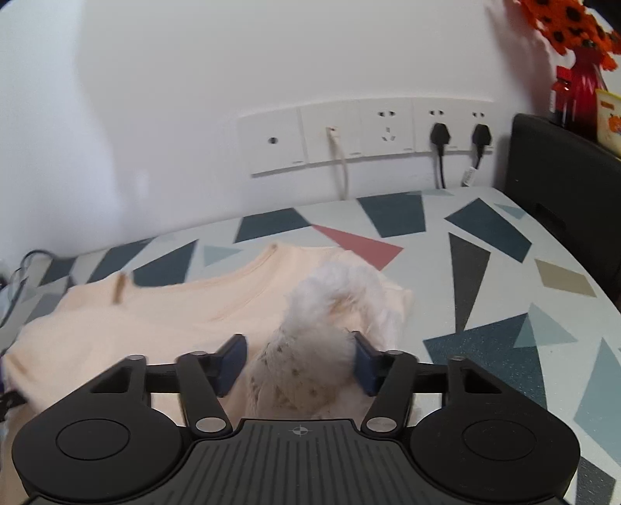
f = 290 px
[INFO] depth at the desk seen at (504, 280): 251 mm
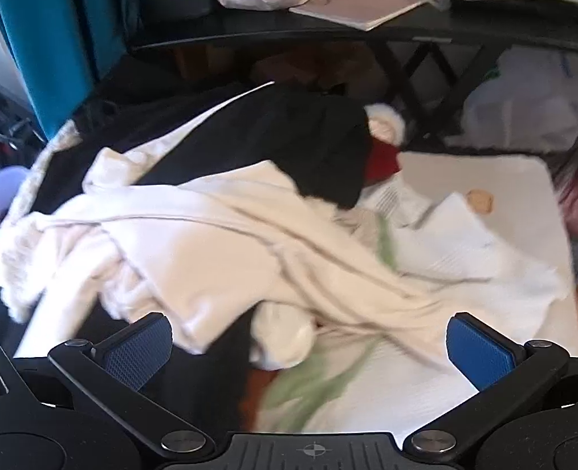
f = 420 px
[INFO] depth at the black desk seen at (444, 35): 561 mm
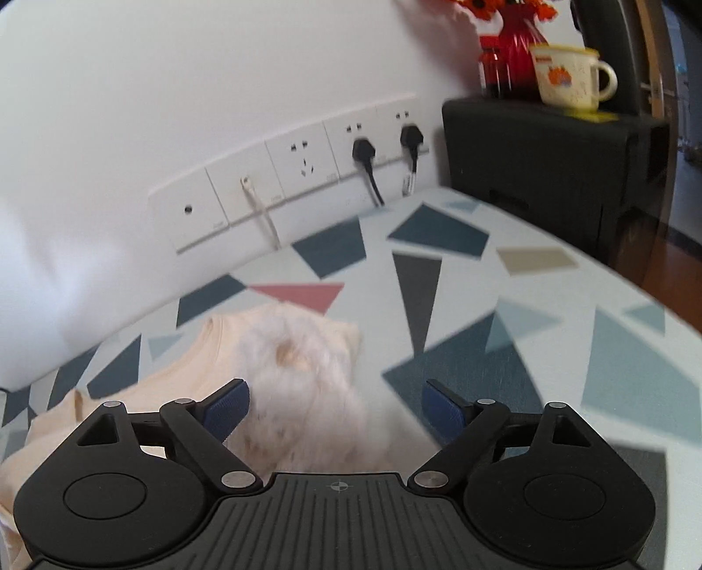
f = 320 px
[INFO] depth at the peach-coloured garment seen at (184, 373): 313 mm
